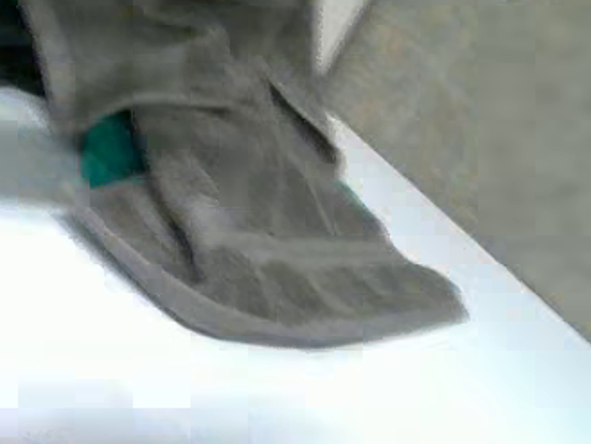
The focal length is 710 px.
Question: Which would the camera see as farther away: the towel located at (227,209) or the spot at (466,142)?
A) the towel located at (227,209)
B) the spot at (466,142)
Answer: B) the spot at (466,142)

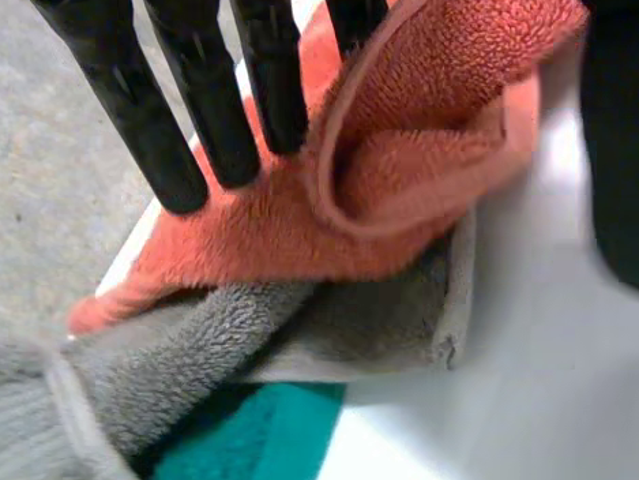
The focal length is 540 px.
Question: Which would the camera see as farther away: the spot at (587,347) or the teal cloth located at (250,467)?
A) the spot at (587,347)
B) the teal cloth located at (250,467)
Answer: B) the teal cloth located at (250,467)

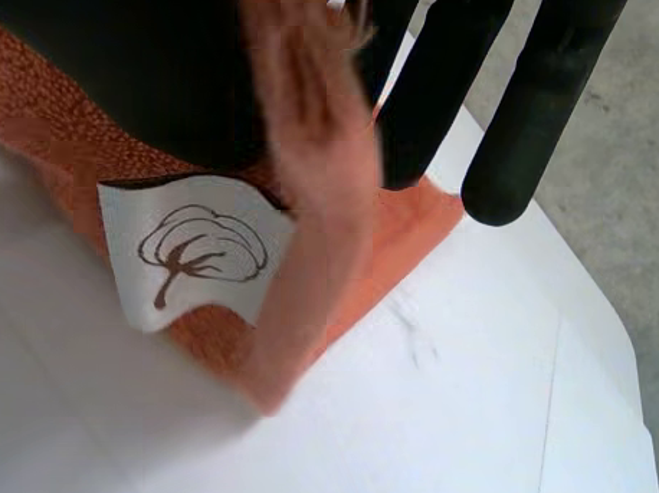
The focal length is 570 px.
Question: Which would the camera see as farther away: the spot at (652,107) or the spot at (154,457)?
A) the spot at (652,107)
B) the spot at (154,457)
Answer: A) the spot at (652,107)

